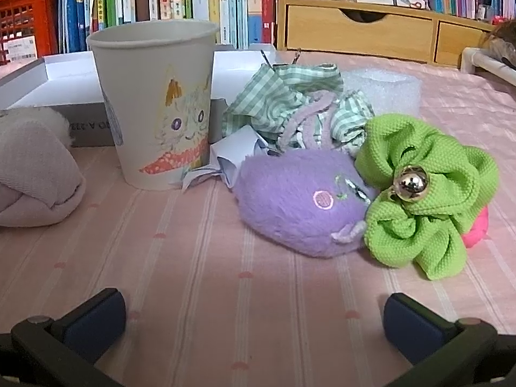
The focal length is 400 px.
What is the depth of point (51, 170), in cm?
18.4
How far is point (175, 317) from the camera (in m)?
0.15
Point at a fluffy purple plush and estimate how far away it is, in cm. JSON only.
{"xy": [306, 201], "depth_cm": 16.3}
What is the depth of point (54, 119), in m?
0.23
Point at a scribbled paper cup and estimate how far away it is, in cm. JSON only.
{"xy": [153, 67], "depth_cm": 18.2}
